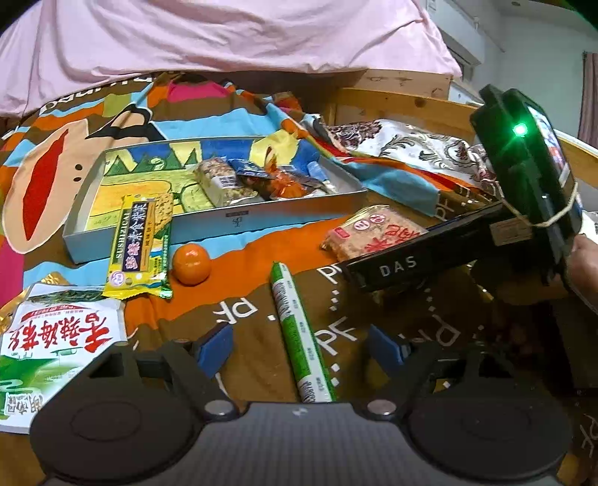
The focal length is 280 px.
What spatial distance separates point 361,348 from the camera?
16.3 centimetres

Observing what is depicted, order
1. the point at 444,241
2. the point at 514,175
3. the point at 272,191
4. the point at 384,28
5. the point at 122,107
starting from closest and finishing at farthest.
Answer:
the point at 514,175, the point at 444,241, the point at 272,191, the point at 122,107, the point at 384,28

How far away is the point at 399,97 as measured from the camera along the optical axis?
536 millimetres

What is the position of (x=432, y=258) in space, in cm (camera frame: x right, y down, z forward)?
(7.1, -0.1, 13.7)

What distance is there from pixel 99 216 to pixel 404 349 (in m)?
0.347

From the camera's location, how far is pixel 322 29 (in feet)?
1.814

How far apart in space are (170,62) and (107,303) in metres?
0.641

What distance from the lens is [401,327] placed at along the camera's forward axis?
17.6 centimetres

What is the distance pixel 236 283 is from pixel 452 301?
0.561ft

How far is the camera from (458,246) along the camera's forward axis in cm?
12.6

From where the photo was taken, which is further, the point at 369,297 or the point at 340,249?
the point at 340,249

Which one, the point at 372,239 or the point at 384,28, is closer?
the point at 372,239

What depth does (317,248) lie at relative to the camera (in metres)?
0.265

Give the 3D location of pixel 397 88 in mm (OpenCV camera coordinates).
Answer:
(241, -428, 564)

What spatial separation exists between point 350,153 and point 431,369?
0.494 m

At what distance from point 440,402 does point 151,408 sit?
71 mm

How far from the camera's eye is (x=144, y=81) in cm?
46.4

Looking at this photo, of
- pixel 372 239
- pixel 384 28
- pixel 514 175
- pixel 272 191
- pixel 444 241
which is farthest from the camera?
pixel 384 28

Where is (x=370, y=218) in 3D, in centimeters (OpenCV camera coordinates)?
(6.8, -4.0, 26.1)

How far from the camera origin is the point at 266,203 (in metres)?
0.272

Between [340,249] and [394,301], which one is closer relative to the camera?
[394,301]

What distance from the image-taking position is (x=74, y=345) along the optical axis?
11.2cm

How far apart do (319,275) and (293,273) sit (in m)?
0.021
